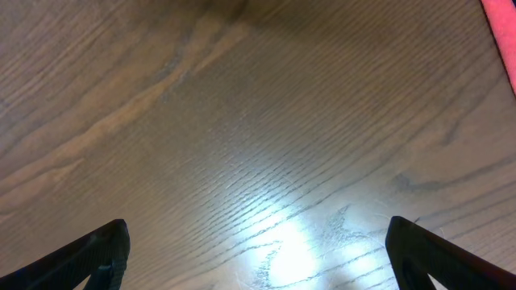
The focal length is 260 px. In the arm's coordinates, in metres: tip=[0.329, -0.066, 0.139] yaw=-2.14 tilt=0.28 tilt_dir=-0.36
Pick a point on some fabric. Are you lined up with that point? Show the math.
Fabric: at (498, 22)
Going straight down, the gripper lands at: (266, 156)
Offset right in the image ≈ 0.183 m
Offset up in the image ≈ 0.113 m
Image right, in the arm's axes = (cos(yaw), sin(yaw)) = (cos(-2.14), sin(-2.14)) = (-0.539, -0.842)
Image up, in the arm's axes = (-sin(yaw), cos(yaw)) = (0.842, -0.539)
Move = offset right × image right + offset up × image up = 0.183 × (-0.539, -0.842) + 0.113 × (0.842, -0.539) = (-0.003, -0.215) m
Target = tip + move = (0.329, -0.066) + (-0.003, -0.215) = (0.326, -0.281) m
Distance to move = √((-0.003)² + (-0.215)²) = 0.215 m
Lined up (within 0.02 m)? 0.215 ≥ 0.02, so no
